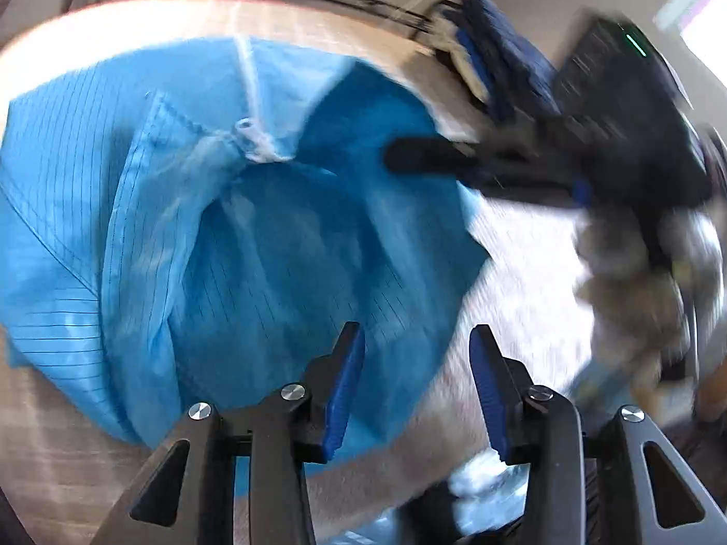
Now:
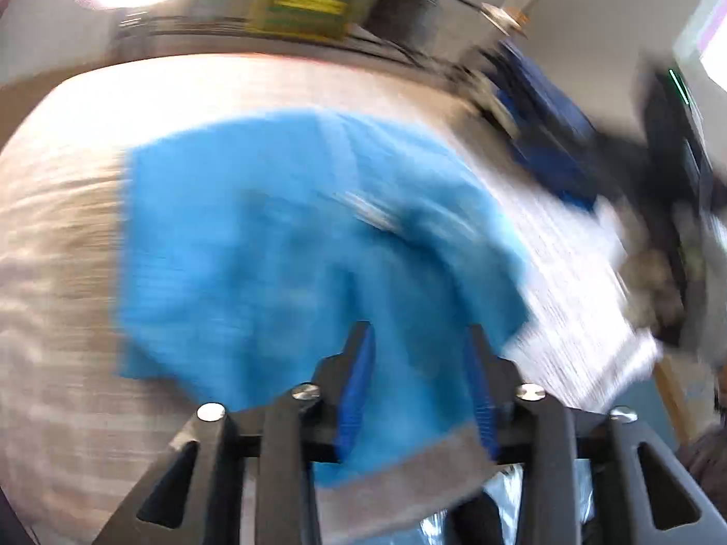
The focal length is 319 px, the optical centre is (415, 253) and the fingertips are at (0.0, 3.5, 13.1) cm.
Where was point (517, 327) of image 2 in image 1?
[463, 293]
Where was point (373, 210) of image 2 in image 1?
[271, 145]
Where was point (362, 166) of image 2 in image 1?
[272, 97]
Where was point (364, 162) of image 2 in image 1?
[276, 93]
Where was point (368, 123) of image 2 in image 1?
[292, 51]
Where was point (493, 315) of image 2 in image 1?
[431, 278]
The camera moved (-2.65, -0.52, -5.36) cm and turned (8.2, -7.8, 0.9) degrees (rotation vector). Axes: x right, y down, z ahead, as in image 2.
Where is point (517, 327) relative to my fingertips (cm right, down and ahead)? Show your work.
Same point in image 1: (463, 293)
Lens distortion: too large to triangulate
Estimated depth: about 22.2 cm
Right of the camera: about 7.5 cm
Down from the camera: about 5.5 cm
Offset = (right, down, depth) - fingertips = (7.5, 5.5, 22.2) - (0.0, 3.5, 13.1) = (7.5, 2.0, 9.1) cm
Would the fingertips close on that exact spot? no
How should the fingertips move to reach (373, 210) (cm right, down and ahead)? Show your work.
Same point in image 1: (271, 145)
Lens distortion: too large to triangulate
Estimated depth: about 22.8 cm
Right of the camera = (x - centre x) * depth / focal length = (373 - 415) * 22.8 / 319 = -3.0 cm
Down from the camera = (y - centre y) * depth / focal length = (210 - 253) * 22.8 / 319 = -3.1 cm
Offset = (right, down, depth) - fingertips = (-3.0, -3.1, 22.8) - (0.0, 3.5, 13.1) = (-3.0, -6.6, 9.7) cm
Would the fingertips close on that exact spot? no
